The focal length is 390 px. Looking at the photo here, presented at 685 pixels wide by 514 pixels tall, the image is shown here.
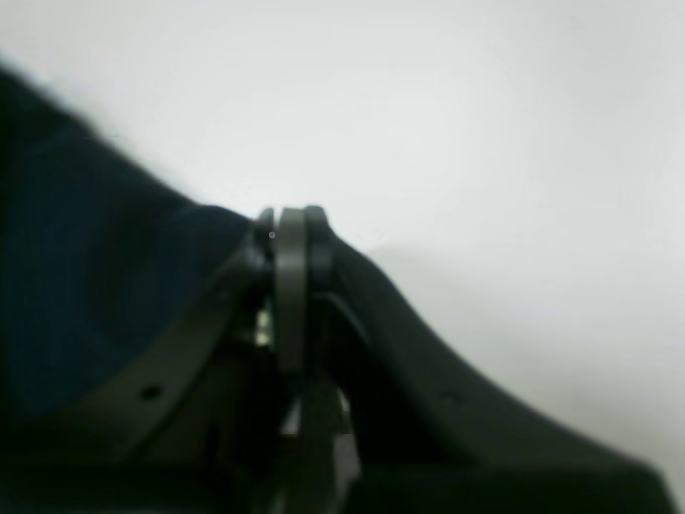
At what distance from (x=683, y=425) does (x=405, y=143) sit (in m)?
0.109

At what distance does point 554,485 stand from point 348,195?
11.4 centimetres

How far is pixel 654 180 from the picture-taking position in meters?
0.119

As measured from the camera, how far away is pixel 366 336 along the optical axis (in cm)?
7.4

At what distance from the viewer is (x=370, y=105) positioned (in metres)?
0.145

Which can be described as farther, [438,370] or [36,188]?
[36,188]

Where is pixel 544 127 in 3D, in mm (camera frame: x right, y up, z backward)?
(62, 40, -128)

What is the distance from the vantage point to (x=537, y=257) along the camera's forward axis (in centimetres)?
12.4

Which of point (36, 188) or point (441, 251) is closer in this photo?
point (441, 251)

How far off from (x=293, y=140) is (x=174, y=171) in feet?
0.187

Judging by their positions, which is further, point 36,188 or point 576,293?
point 36,188

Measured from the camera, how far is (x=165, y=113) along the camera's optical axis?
0.564 ft

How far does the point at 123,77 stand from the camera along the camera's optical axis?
0.182 meters

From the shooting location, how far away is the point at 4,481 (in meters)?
0.034

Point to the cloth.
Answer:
(19,249)

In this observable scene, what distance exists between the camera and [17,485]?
1.32 inches

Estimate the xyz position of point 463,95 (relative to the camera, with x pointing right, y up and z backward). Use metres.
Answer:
(0.040, 0.054, -0.136)

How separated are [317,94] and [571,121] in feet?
0.280
